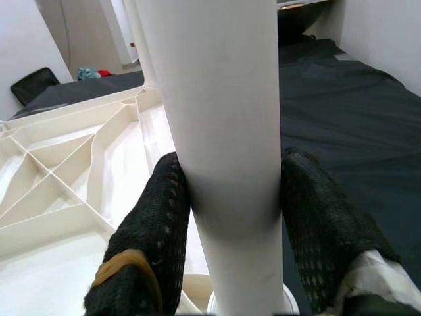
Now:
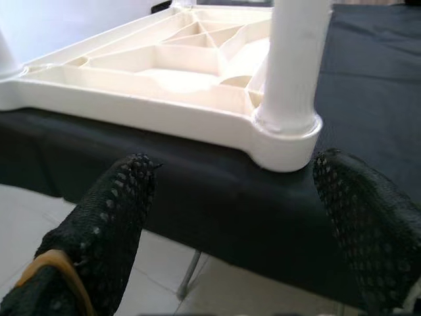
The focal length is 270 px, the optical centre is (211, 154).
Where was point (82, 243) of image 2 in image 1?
on the gripper
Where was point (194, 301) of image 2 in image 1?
out of view
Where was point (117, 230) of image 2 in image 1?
on the gripper
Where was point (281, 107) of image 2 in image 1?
out of view
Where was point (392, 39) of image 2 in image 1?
hidden
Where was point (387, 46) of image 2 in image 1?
hidden
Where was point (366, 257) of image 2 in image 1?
on the gripper
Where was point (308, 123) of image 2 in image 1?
out of view
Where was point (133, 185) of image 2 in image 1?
on the gripper
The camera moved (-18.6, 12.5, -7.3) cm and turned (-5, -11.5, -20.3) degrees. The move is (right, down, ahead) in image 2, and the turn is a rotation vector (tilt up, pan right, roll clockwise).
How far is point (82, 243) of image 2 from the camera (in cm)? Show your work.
Same point in image 1: it moves with the camera, so can't triangulate
Depth ≈ 5.7 cm
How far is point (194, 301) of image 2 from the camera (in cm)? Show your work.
Same point in image 1: out of view, so can't triangulate
Depth ≈ 80.3 cm
